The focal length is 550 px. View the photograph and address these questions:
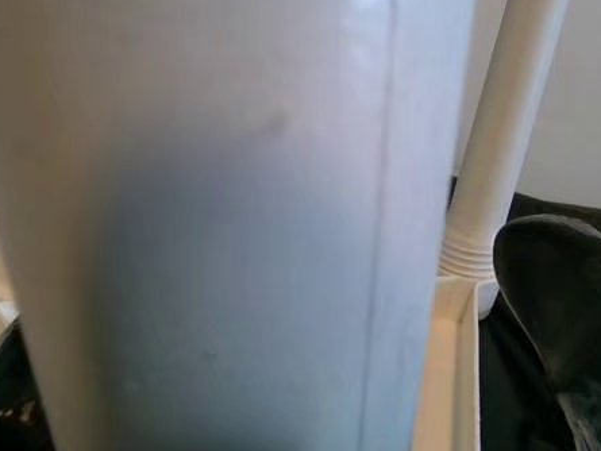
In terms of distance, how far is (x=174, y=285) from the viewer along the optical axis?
0.049 m

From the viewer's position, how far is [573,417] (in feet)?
0.237

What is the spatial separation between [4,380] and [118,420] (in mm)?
16

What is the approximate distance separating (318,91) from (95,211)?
0.021 m

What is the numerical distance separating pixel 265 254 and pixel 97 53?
2.3 centimetres

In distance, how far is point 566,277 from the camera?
0.079 meters

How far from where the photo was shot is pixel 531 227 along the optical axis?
0.314 ft

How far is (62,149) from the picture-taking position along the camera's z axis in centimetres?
4.1

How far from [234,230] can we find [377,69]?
0.062ft

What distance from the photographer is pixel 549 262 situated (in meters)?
0.084

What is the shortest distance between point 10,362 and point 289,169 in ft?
0.136

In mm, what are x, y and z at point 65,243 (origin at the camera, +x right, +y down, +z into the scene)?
(-18, 1, 42)

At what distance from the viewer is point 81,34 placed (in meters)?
0.037

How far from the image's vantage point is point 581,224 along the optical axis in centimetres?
8.8

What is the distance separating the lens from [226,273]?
51 mm

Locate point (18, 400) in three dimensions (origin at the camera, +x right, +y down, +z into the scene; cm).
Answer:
(-3.1, 1.9, 6.1)

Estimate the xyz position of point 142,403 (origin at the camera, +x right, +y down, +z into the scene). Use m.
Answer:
(-0.016, 0.018, 0.056)
